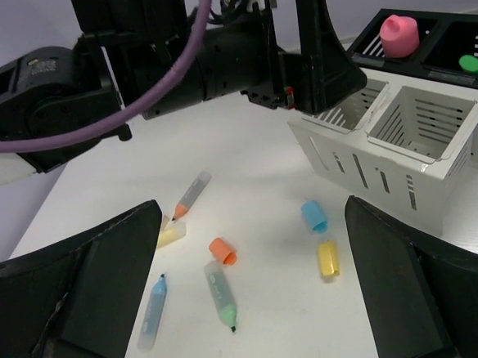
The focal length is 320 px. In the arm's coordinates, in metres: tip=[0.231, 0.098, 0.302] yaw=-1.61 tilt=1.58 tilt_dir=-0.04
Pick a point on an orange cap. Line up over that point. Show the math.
Orange cap: pixel (224, 253)
Where the gripper would land: (371, 336)
Offset right in the picture: about -0.178 m
Offset up in the picture: about 0.121 m
Picture right, in the arm's axes = (cos(yaw), sin(yaw)) = (cos(-1.61), sin(-1.61)) = (-0.039, -0.999)
Picture up, in the arm's axes = (-sin(yaw), cos(yaw)) = (0.999, -0.039)
Move = offset right * picture right + offset up * picture up = -0.178 * (-0.039, -0.999) + 0.121 * (0.999, -0.039) = (0.128, 0.173) m
Target = tip + move = (0.231, 0.098) + (0.128, 0.173) = (0.359, 0.271) m
Length of the move = sqrt(0.128^2 + 0.173^2) = 0.215 m
Lined up before the move (within 0.02 m)? 0.215 >= 0.02, so no
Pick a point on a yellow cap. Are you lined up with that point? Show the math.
Yellow cap: pixel (328, 256)
Where the gripper would land: (371, 336)
Offset right in the picture: about -0.030 m
Offset up in the picture: about 0.090 m
Picture right, in the arm's axes = (cos(yaw), sin(yaw)) = (cos(-1.61), sin(-1.61)) = (-0.039, -0.999)
Picture up, in the arm's axes = (-sin(yaw), cos(yaw)) = (0.999, -0.039)
Move = offset right * picture right + offset up * picture up = -0.030 * (-0.039, -0.999) + 0.090 * (0.999, -0.039) = (0.091, 0.026) m
Target = tip + move = (0.231, 0.098) + (0.091, 0.026) = (0.322, 0.124) m
Length of the move = sqrt(0.091^2 + 0.026^2) = 0.095 m
Lined up (within 0.02 m)? 0.095 >= 0.02, so no
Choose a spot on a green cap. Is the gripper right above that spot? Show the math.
Green cap: pixel (470, 64)
Where the gripper would land: (371, 336)
Offset right in the picture: about 0.178 m
Offset up in the picture: about 0.220 m
Picture right, in the arm's axes = (cos(yaw), sin(yaw)) = (cos(-1.61), sin(-1.61)) = (-0.039, -0.999)
Picture up, in the arm's axes = (-sin(yaw), cos(yaw)) = (0.999, -0.039)
Move = offset right * picture right + offset up * picture up = 0.178 * (-0.039, -0.999) + 0.220 * (0.999, -0.039) = (0.213, -0.186) m
Target = tip + move = (0.231, 0.098) + (0.213, -0.186) = (0.444, -0.088) m
Length of the move = sqrt(0.213^2 + (-0.186)^2) = 0.283 m
Lined up (within 0.02 m)? 0.283 >= 0.02, so no
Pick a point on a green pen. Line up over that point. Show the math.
Green pen: pixel (221, 292)
Where the gripper would land: (371, 336)
Offset right in the picture: about -0.184 m
Offset up in the picture: about 0.070 m
Picture right, in the arm's axes = (cos(yaw), sin(yaw)) = (cos(-1.61), sin(-1.61)) = (-0.039, -0.999)
Picture up, in the arm's axes = (-sin(yaw), cos(yaw)) = (0.999, -0.039)
Move = offset right * picture right + offset up * picture up = -0.184 * (-0.039, -0.999) + 0.070 * (0.999, -0.039) = (0.077, 0.181) m
Target = tip + move = (0.231, 0.098) + (0.077, 0.181) = (0.308, 0.279) m
Length of the move = sqrt(0.077^2 + 0.181^2) = 0.197 m
Lined up before the move (within 0.02 m)? 0.197 >= 0.02, so no
